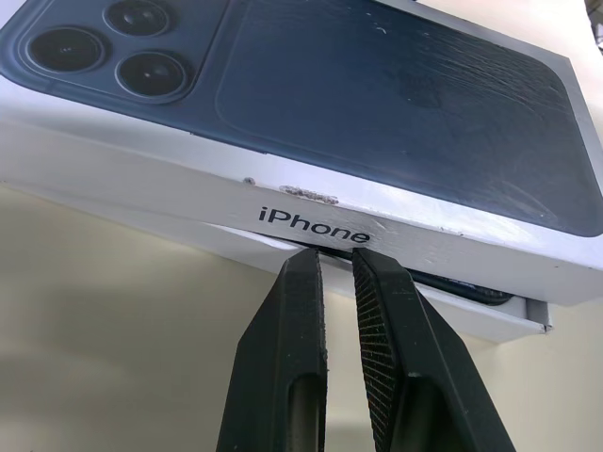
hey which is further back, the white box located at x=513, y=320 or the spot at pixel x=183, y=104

The white box located at x=513, y=320

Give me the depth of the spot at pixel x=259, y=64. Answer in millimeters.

~100 millimeters

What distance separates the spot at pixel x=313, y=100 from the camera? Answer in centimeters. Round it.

~10 centimeters

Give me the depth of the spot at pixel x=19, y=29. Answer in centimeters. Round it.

~9 centimeters

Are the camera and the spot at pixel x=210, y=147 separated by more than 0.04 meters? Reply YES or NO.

YES

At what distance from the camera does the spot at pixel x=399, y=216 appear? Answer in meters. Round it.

~0.09 meters

